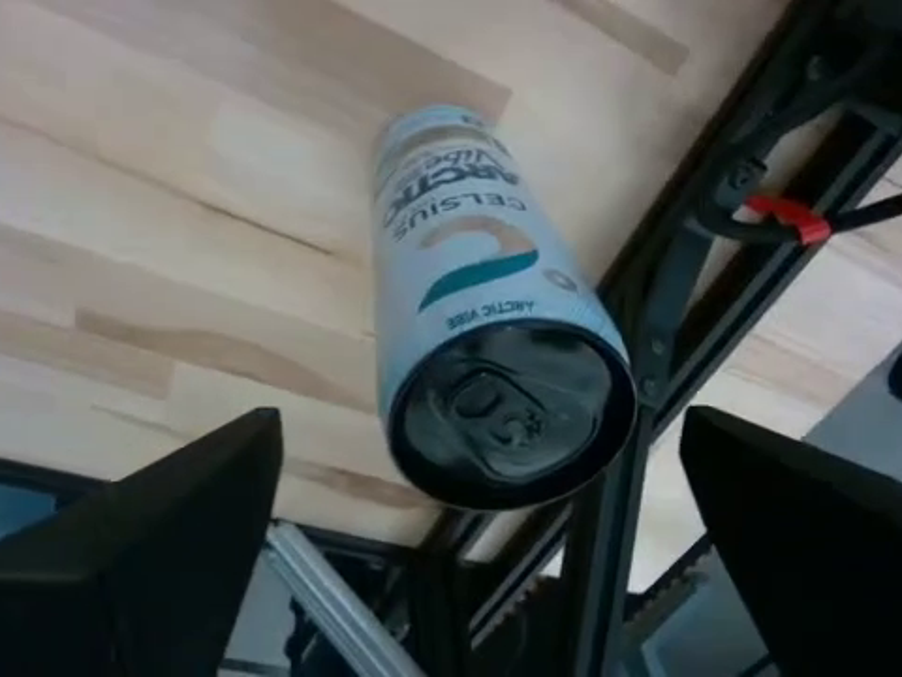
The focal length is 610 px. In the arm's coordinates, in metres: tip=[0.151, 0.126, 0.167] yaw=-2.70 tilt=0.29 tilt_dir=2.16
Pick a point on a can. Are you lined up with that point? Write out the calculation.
Can: at (487, 309)
Going straight down, the gripper lands at: (484, 362)
Gap right in the image ≈ 0.001 m
Gap up in the image ≈ 0.012 m
Image right, in the arm's axes = (cos(yaw), sin(yaw)) = (cos(-2.70), sin(-2.70)) = (-0.904, -0.427)
Image up, in the arm's axes = (-sin(yaw), cos(yaw)) = (0.427, -0.904)
Move = gap right · image right + gap up · image up = 0.001 · (-0.904, -0.427) + 0.012 · (0.427, -0.904) = (0.004, -0.011) m
Goal = tip + move = (0.151, 0.126) + (0.004, -0.011) = (0.155, 0.115) m
Distance to move = √(0.004² + (-0.011)²) = 0.012 m
Lined up (within 0.02 m)? 0.012 < 0.02, so yes
